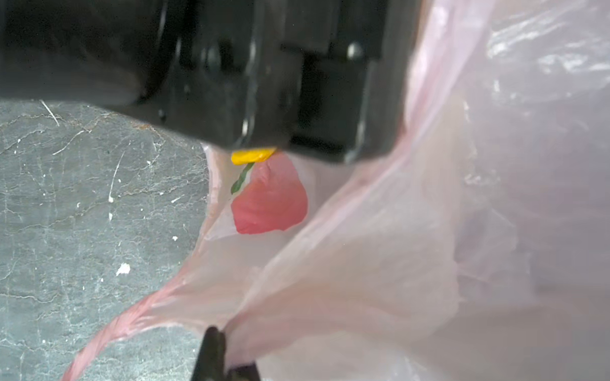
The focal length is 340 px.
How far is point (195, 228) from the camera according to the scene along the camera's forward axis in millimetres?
243

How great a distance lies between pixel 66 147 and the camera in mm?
244

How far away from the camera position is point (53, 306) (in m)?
0.234

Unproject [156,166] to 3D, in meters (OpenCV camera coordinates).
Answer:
(-0.116, -0.017, 0.245)

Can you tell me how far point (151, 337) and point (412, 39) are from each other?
24.5 cm

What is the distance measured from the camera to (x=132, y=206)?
0.794 ft

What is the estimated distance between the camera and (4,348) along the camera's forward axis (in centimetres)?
23.0

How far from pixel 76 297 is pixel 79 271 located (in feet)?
0.059

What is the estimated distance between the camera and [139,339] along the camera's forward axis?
0.234 meters

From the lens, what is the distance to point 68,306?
23.4cm

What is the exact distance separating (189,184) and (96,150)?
8.4cm

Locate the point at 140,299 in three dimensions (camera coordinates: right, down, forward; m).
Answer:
(-0.117, 0.072, 0.231)

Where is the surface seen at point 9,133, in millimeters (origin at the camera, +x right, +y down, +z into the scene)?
(-253, -44, 243)

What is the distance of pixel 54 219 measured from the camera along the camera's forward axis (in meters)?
0.239

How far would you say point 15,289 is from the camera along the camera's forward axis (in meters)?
0.234
